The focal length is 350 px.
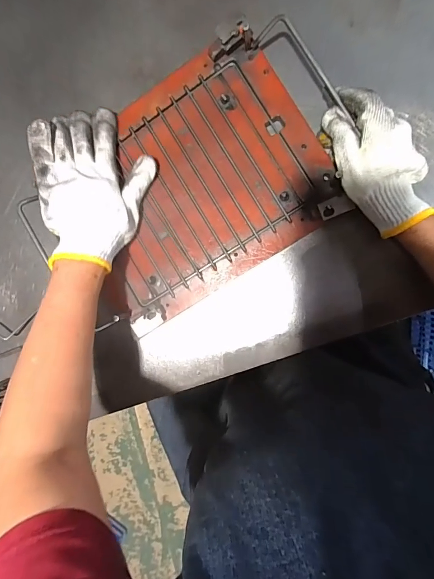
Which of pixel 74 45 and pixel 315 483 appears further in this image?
pixel 74 45

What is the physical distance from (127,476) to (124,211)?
1.106 metres

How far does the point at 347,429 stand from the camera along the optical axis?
0.862 ft

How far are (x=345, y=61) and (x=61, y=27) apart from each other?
0.356m

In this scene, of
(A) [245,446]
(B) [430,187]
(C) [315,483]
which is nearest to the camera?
(C) [315,483]

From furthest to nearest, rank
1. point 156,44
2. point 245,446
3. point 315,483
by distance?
point 156,44
point 245,446
point 315,483

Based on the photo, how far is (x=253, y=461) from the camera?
0.852 feet

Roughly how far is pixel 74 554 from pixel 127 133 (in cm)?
40.4

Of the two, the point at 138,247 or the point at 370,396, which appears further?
the point at 138,247

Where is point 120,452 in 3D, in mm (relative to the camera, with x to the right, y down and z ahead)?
(-334, 562, 1198)

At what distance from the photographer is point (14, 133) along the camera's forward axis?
1.489ft

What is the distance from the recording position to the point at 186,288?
0.416 meters

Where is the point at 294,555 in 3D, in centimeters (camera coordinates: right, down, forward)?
(4.3, 14.8, 19.3)

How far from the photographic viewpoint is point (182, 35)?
0.417 m

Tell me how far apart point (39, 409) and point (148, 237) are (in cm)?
22.0

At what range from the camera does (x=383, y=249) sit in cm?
39.3

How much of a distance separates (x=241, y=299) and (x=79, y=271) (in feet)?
0.606

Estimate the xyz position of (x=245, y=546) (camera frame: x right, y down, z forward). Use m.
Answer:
(0.017, 0.153, 0.206)

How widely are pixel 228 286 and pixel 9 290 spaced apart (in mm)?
293

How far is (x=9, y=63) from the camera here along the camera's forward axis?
452 mm

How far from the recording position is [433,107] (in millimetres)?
376

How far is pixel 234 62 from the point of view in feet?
1.290

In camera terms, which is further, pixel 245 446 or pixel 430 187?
pixel 430 187
